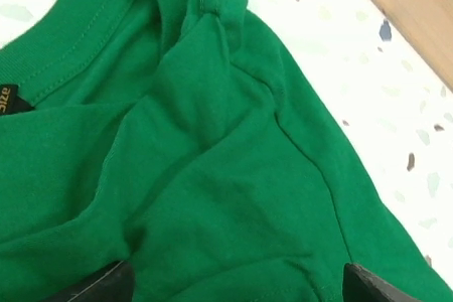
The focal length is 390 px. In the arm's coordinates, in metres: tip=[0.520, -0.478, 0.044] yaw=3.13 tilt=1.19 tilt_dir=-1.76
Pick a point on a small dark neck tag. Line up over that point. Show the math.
Small dark neck tag: pixel (6, 102)
Where the gripper would land: (231, 273)
Gap right in the image ≈ -0.087 m
Gap up in the image ≈ 0.057 m
Image right, in the arm's axes = (cos(yaw), sin(yaw)) = (cos(3.13), sin(3.13)) = (-1.000, 0.012)
Image up, in the arm's axes = (-sin(yaw), cos(yaw)) = (-0.012, -1.000)
Move = gap right × image right + gap up × image up = -0.087 × (-1.000, 0.012) + 0.057 × (-0.012, -1.000) = (0.086, -0.058) m
Target = tip + move = (0.520, -0.478) + (0.086, -0.058) = (0.606, -0.536) m
Distance to move = √(0.086² + (-0.058)²) = 0.104 m
Lined up to begin with (within 0.02 m)? 0.104 ≥ 0.02, so no
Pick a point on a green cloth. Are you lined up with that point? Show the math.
Green cloth: pixel (178, 150)
Where the gripper would land: (231, 273)
Gap right in the image ≈ -0.024 m
Gap up in the image ≈ 0.050 m
Image right, in the arm's axes = (cos(yaw), sin(yaw)) = (cos(3.13), sin(3.13)) = (-1.000, 0.012)
Image up, in the arm's axes = (-sin(yaw), cos(yaw)) = (-0.012, -1.000)
Move = gap right × image right + gap up × image up = -0.024 × (-1.000, 0.012) + 0.050 × (-0.012, -1.000) = (0.023, -0.050) m
Target = tip + move = (0.520, -0.478) + (0.023, -0.050) = (0.543, -0.528) m
Distance to move = √(0.023² + (-0.050)²) = 0.055 m
Lined up (within 0.02 m)? 0.055 ≥ 0.02, so no
